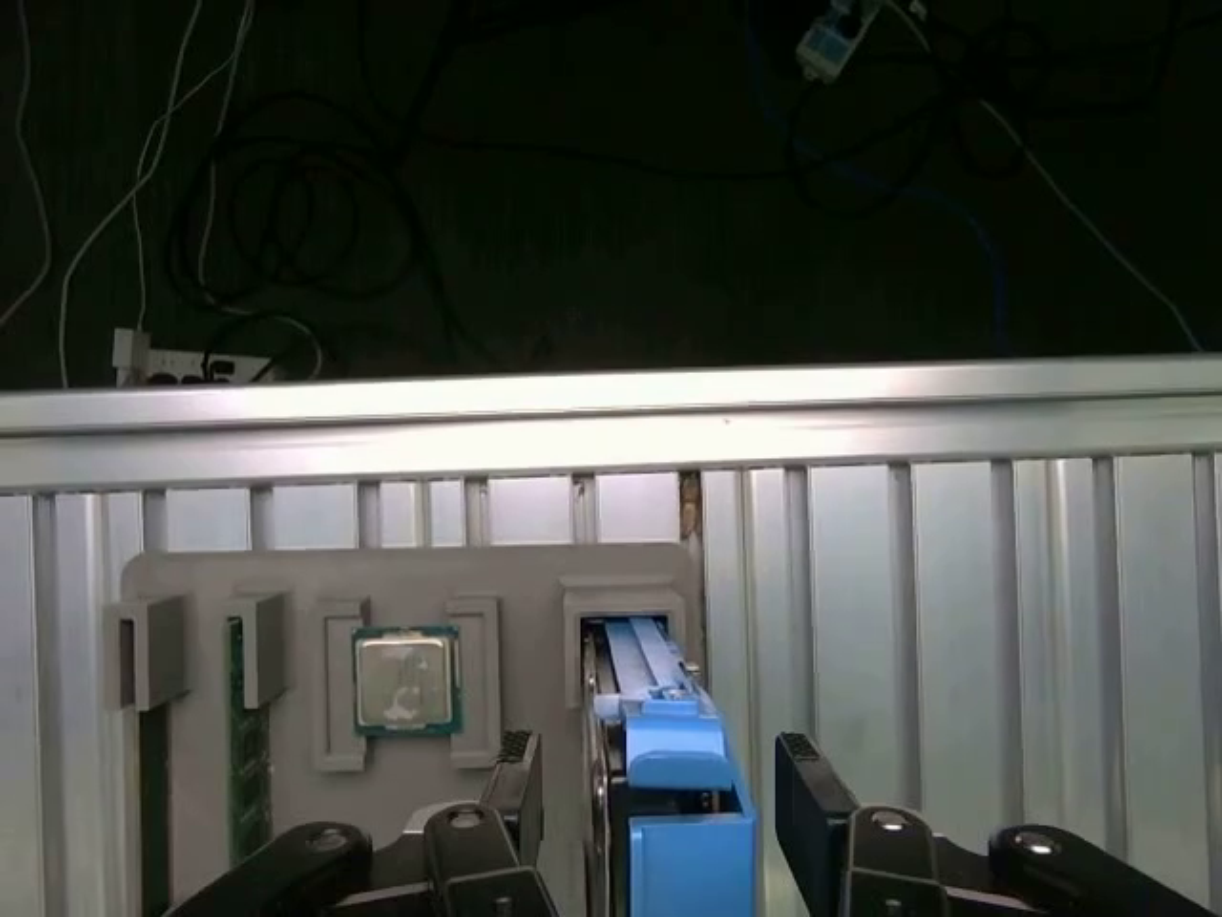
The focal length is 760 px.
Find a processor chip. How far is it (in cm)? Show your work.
Pixel: (405, 681)
Endpoints: (404, 629), (409, 734)
Size in pixels = √((409 − 404)² + (734 − 629)²) = 105 px
Actual size ≈ 3.7 cm
Distance = focal length × actual size / size in pixels = 760 × 3.7 / 105 = 26.8 cm
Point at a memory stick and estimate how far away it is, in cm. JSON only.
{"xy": [247, 763], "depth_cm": 25.2}
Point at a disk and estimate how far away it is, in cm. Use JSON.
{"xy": [667, 763], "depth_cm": 12.3}
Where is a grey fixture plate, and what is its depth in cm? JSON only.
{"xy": [516, 575], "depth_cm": 27.3}
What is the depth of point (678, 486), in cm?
28.4
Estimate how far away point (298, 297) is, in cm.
109.5
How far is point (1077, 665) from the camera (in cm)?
28.7
